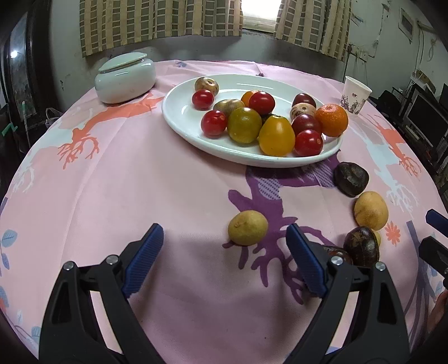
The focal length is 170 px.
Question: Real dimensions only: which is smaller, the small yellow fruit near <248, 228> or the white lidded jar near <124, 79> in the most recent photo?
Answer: The small yellow fruit.

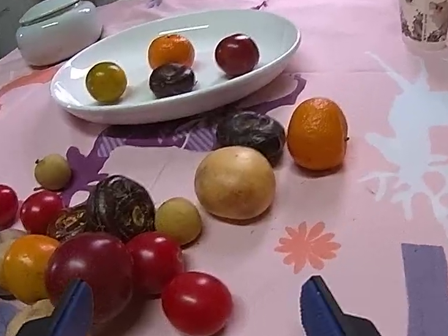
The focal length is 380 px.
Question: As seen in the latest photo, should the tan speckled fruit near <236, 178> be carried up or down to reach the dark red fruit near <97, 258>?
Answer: Down.

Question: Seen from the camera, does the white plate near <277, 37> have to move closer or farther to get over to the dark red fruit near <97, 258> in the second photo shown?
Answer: Closer.

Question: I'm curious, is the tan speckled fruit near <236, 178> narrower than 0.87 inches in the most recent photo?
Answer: No.

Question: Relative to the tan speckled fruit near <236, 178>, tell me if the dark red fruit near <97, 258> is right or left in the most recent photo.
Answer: Left.

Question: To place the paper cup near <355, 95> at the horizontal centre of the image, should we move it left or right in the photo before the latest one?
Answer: Left.

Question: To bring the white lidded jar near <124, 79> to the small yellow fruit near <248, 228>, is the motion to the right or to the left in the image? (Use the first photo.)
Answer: Right.

